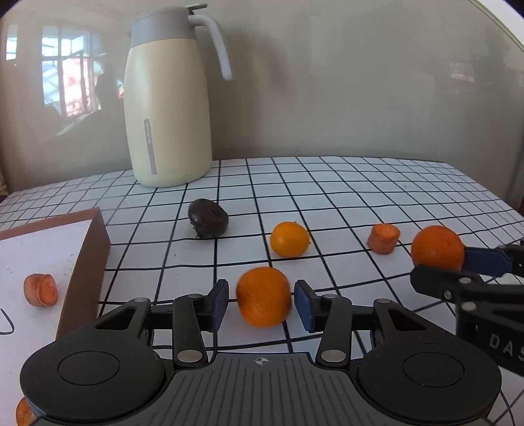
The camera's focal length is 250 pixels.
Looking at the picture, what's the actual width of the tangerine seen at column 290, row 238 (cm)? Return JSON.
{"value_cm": 3.3}
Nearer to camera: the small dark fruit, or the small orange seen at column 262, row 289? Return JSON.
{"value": "small orange"}
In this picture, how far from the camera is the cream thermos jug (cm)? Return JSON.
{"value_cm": 27.9}
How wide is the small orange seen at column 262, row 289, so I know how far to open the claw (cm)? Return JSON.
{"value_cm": 3.1}
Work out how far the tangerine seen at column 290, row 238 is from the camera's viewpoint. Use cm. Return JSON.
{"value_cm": 20.3}
